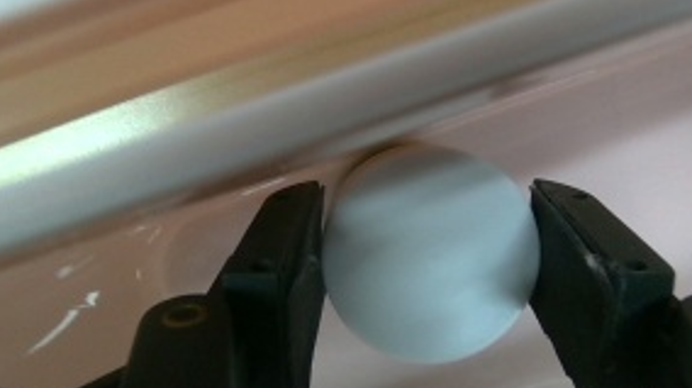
What width must the gripper clear to close on the pale grey-white ball?
A. 4 cm
B. 10 cm
C. 6 cm
A. 4 cm

Give the depth of the pale grey-white ball relative to the camera.
A. 16 cm
B. 9 cm
B. 9 cm

